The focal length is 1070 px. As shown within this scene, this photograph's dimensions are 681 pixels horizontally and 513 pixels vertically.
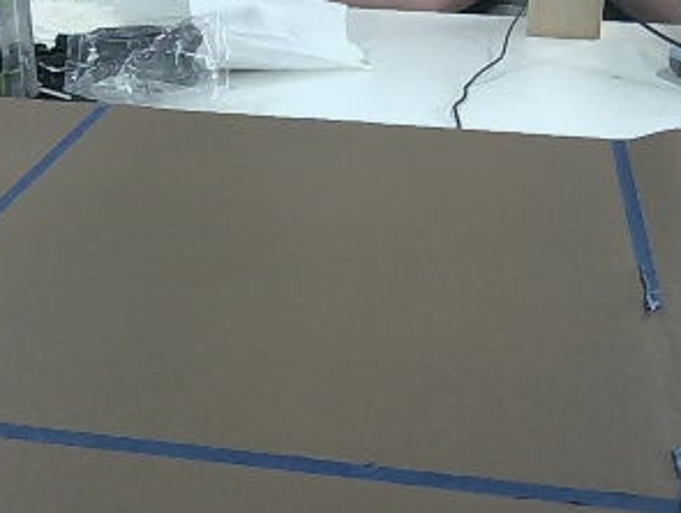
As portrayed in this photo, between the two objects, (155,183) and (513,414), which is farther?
(155,183)

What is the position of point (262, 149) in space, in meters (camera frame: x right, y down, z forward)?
(-0.056, -0.077, 0.769)

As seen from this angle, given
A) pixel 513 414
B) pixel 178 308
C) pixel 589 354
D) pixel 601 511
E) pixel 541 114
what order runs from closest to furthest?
pixel 601 511 → pixel 513 414 → pixel 589 354 → pixel 178 308 → pixel 541 114

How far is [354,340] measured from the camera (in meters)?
0.553

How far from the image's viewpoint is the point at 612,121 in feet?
3.607

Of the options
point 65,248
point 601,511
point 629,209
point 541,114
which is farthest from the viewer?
point 541,114

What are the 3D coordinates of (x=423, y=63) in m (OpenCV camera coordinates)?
(0.098, -0.227, 1.250)

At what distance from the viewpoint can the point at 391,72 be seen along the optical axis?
1224 millimetres

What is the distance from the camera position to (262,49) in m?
1.192

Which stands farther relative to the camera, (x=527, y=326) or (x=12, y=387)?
(x=527, y=326)

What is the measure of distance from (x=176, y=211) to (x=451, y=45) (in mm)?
715

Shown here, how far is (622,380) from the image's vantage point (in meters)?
0.524

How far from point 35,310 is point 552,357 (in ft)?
0.887

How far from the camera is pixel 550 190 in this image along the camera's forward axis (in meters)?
0.713

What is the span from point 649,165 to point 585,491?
1.155 feet

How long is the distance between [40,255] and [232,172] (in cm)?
15.5

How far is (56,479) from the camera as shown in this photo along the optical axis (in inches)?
18.11

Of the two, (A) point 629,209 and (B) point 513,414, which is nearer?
(B) point 513,414

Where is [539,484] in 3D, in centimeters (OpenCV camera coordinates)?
(8.3, 9.4, 45.9)

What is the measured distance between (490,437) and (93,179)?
359mm

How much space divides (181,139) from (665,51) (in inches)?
29.51

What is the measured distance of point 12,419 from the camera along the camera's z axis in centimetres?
49.4

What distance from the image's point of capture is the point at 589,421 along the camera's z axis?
0.495 metres
